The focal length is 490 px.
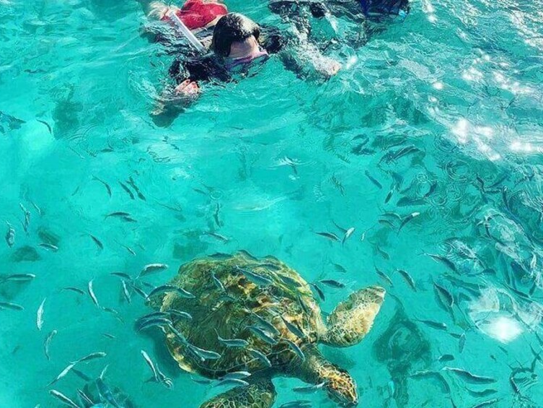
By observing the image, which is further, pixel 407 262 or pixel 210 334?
pixel 407 262

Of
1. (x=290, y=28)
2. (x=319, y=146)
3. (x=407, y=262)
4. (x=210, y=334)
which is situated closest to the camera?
(x=210, y=334)

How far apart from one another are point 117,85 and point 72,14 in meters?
2.45

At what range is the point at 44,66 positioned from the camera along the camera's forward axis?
7.14 metres

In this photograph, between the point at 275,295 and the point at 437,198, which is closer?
the point at 275,295

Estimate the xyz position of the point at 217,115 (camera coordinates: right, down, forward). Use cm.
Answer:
(-68, -112, 624)

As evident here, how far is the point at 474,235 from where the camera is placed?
483 centimetres

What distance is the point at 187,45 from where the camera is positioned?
6984 mm

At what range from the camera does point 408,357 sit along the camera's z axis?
4.06 meters

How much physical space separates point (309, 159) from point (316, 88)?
3.95ft

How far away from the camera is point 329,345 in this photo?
4.13 metres

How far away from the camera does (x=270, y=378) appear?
3.85 m

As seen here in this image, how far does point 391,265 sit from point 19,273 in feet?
11.6

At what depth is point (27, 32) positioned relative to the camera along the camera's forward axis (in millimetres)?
7754

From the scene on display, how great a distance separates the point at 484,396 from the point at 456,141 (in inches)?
120

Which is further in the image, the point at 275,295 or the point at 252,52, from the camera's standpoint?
the point at 252,52

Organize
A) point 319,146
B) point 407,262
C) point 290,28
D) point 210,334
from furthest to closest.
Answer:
point 290,28
point 319,146
point 407,262
point 210,334

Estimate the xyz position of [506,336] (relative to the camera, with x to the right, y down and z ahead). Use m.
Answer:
(2.00, 1.12, 4.16)

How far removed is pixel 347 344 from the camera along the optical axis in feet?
13.3

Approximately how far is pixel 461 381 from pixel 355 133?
313 cm

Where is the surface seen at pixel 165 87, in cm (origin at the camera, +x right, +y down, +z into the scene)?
(-136, -151, 640)

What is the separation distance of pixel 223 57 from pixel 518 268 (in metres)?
4.09

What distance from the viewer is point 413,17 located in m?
7.55
